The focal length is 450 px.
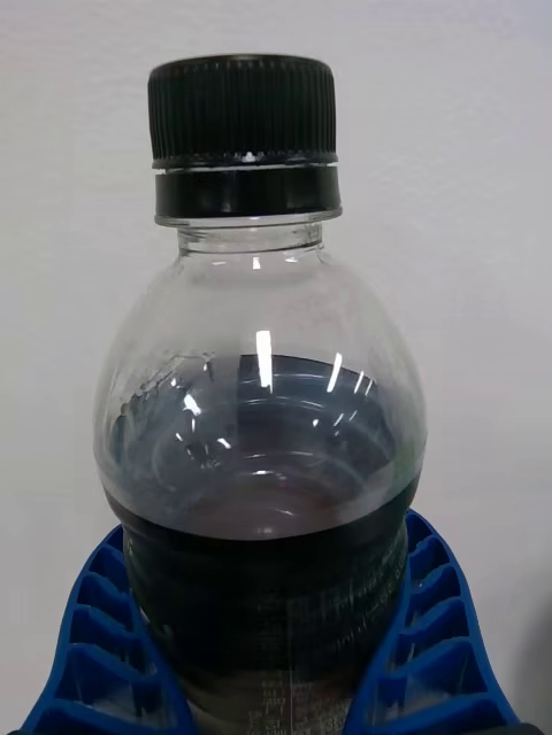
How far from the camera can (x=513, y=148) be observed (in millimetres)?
178

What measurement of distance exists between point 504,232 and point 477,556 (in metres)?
0.179

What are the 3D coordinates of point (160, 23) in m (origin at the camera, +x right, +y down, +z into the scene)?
(-0.041, -0.125, 0.162)

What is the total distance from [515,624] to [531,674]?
0.052m

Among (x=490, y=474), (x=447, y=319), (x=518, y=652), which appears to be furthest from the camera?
(x=518, y=652)

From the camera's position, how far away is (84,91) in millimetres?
166

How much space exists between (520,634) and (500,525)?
0.093 m

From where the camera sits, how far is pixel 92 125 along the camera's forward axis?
0.561ft

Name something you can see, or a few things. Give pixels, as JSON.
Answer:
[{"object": "PET bottle", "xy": [261, 459]}]

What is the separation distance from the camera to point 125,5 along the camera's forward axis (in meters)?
0.157

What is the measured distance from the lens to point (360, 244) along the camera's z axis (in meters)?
0.188

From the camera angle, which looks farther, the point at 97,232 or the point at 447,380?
the point at 447,380

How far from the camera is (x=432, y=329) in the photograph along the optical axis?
20.3 centimetres

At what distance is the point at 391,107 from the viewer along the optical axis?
0.559ft

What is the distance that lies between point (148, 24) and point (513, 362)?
20.5 centimetres

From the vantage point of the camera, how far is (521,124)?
0.574ft

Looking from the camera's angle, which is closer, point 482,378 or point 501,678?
point 482,378

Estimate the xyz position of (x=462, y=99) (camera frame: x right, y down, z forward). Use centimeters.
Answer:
(7.1, -10.3, 17.0)
